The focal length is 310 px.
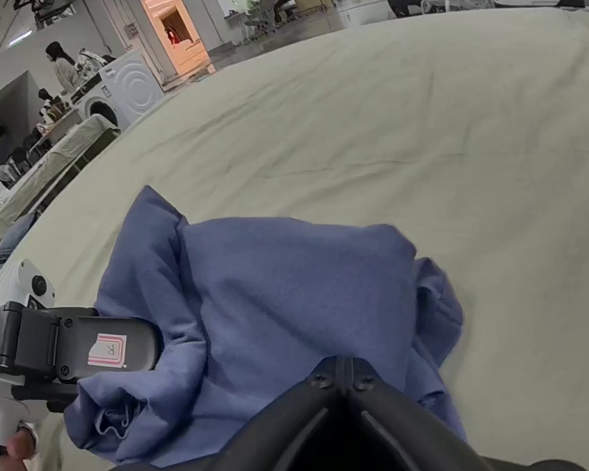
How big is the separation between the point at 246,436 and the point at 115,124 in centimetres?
295.3

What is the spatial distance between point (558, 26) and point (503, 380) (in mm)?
710

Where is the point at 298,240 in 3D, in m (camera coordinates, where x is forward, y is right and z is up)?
(0.152, 0.002, -0.003)

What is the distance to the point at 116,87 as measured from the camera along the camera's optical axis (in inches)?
85.00

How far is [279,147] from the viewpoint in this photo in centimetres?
33.3

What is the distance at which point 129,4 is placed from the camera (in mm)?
5578

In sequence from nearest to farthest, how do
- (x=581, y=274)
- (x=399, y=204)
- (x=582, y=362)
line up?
(x=582, y=362) → (x=581, y=274) → (x=399, y=204)

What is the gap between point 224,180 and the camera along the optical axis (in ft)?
1.083

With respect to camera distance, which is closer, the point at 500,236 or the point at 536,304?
the point at 536,304

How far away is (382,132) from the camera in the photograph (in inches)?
10.89

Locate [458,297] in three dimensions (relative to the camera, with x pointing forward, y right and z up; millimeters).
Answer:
(141, 83, -32)

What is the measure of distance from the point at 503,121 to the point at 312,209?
0.626 ft

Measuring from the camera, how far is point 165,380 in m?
0.132

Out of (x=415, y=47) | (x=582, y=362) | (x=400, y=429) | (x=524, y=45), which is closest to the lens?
(x=400, y=429)

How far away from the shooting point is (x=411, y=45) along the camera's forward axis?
0.466m

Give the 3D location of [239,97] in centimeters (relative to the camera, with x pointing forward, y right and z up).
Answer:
(57.1, -11.5, 27.2)

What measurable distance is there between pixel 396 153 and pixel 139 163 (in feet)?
1.605

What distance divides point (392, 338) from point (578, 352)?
92 millimetres

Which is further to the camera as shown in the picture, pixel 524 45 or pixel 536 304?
pixel 524 45

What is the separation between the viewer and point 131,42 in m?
5.905

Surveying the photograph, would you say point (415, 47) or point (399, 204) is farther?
point (415, 47)

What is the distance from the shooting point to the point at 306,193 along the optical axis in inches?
9.94

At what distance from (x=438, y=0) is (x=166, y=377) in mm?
1548
